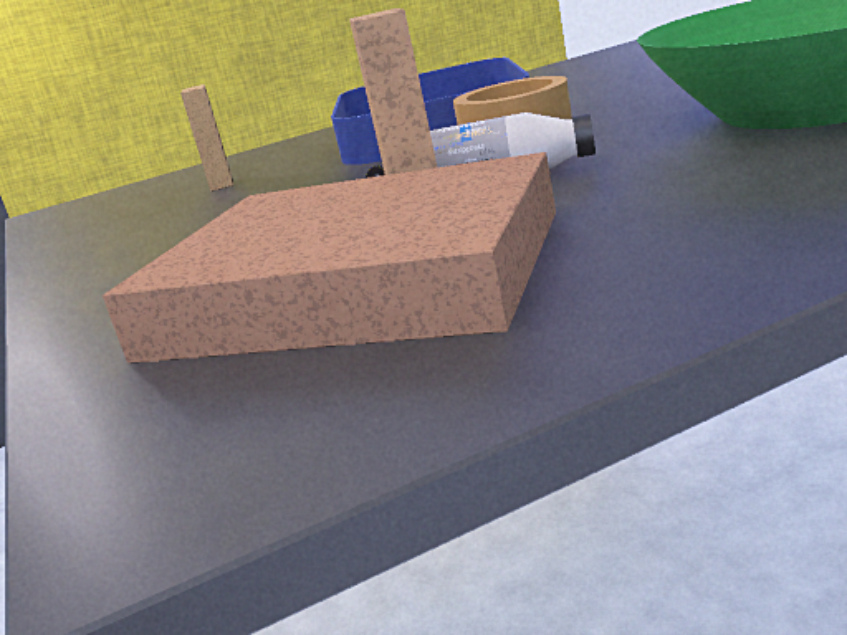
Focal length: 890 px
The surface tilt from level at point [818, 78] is 51°.
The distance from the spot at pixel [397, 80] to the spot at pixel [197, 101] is 13.5 inches.
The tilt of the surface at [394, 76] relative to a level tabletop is 90°.
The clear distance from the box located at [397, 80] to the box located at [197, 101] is 11.7 inches.
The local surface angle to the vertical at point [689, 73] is 37°.
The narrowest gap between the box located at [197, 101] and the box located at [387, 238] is 10.7 inches.
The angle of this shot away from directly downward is 69°.
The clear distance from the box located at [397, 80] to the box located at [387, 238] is 0.3 inches.
